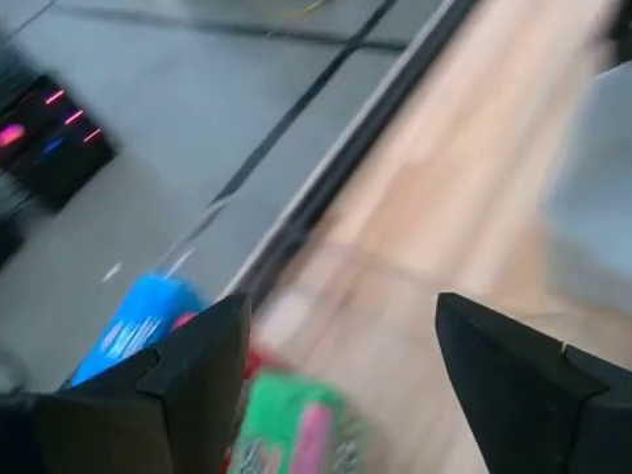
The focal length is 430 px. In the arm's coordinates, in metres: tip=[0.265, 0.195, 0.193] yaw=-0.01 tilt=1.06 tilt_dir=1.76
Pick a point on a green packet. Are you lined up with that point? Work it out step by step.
Green packet: pixel (299, 439)
Spot straight below the gripper: (435, 465)
Error right in the picture ≈ -0.040 m
Error up in the picture ≈ -0.009 m, ignoring height (the point only appears above the landing spot because of the viewpoint)
Picture right, in the arm's axes = (cos(yaw), sin(yaw)) = (cos(-0.01), sin(-0.01)) = (1.000, -0.010)
Picture up, in the arm's axes = (-sin(yaw), cos(yaw)) = (0.010, 1.000)
Move = error right × picture right + error up × picture up = -0.040 × (1.000, -0.010) + (-0.009) × (0.010, 1.000) = (-0.040, -0.009) m
Target = tip + move = (0.265, 0.195) + (-0.040, -0.009) = (0.225, 0.186) m
Length of the move = √((-0.040)² + (-0.009)²) = 0.041 m
Lined up (within 0.02 m)? 0.041 ≥ 0.02, so no
